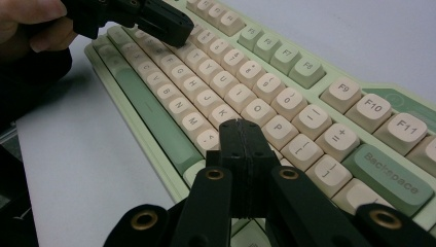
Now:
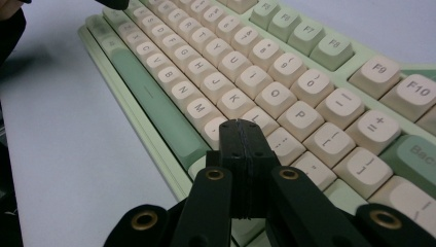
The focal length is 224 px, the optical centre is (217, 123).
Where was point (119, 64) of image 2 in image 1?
[123, 81]
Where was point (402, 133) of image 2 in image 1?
[361, 142]
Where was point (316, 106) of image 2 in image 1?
[291, 120]
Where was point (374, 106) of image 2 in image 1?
[340, 119]
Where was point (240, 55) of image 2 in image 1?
[228, 74]
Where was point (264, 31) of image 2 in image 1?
[251, 52]
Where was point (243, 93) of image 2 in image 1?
[230, 108]
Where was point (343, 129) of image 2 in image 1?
[314, 139]
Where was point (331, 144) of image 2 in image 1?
[302, 152]
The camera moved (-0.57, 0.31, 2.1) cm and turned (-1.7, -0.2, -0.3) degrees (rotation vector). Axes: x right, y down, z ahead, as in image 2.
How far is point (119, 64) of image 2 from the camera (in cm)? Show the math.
Match in image 1: (123, 81)
Lens distortion: small
Without the rotation = (123, 81) rotated by (1.7, 0.2, 0.3) degrees = (124, 74)
Shift in y = 74 - 64 = 10 px
Pixels from centre = 74 - 123 = -49 px
Depth = (focal length * move down - pixels from centre * move ahead) / shift = (224 * 0.31 - (-49) * 2.1) / 10 = (69.44 - (-102.9)) / 10 = 172.34 / 10 = 17.2 cm
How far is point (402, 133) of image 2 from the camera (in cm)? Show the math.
Match in image 1: (361, 142)
Lens distortion: small
Without the rotation = (361, 142) rotated by (1.7, 0.2, 0.3) degrees = (362, 136)
Shift in x = 362 - 402 = -40 px
Pixels from centre = 362 - 217 = 145 px
Depth = (focal length * move right - pixels from centre * move ahead) / shift = (224 * (-0.57) - 145 * 2.1) / (-40) = (-127.68 - 304.5) / (-40) = -432.18 / (-40) = 10.8 cm
